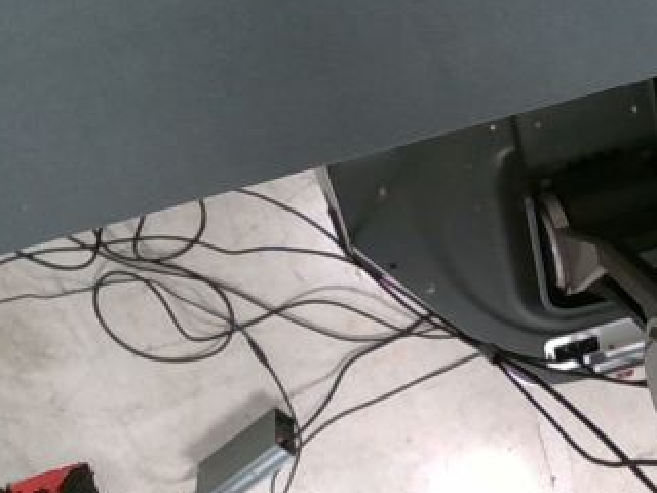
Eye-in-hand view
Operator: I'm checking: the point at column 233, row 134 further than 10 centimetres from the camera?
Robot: Yep.
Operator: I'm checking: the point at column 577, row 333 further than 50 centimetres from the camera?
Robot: Yep.
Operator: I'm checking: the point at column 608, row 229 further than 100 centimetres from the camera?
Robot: Nope.
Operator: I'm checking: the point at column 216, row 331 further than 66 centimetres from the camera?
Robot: Yep.
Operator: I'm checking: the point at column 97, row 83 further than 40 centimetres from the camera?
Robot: Nope.
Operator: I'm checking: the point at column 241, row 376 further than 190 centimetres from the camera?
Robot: Nope.
